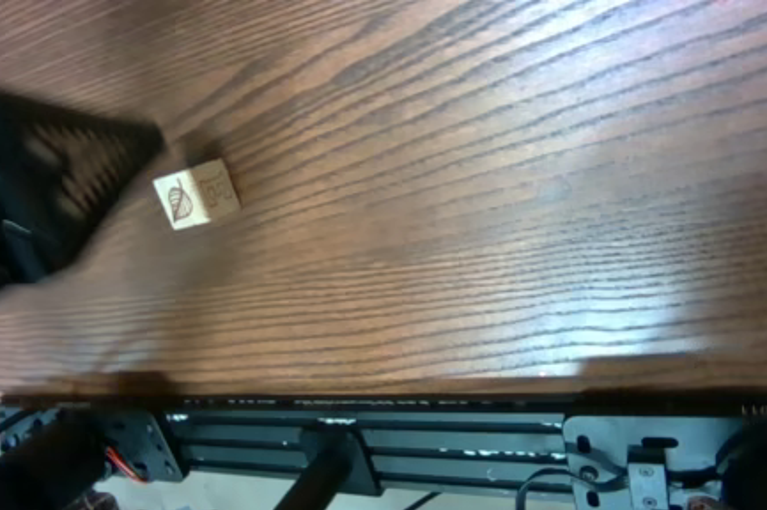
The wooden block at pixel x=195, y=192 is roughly 4.0 cm across.
